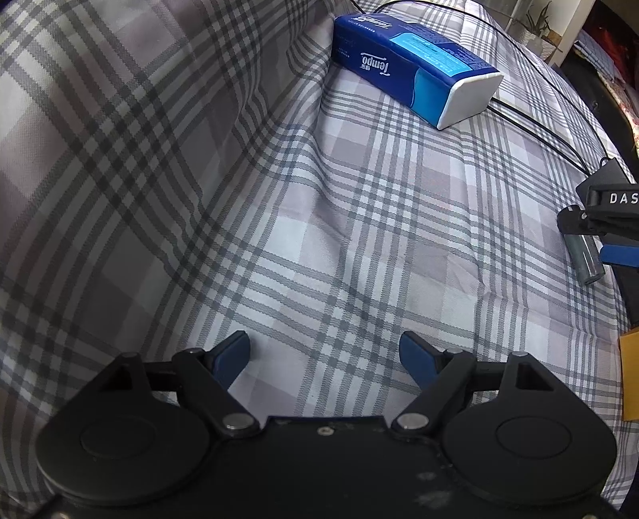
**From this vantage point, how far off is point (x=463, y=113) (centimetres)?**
23.4 cm

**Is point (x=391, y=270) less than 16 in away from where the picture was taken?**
yes

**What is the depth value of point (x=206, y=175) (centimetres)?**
15.3 cm

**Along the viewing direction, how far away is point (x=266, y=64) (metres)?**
0.170 m

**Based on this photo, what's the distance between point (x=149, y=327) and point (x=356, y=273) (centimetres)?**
12.0 cm

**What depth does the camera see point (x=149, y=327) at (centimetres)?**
13.2 cm

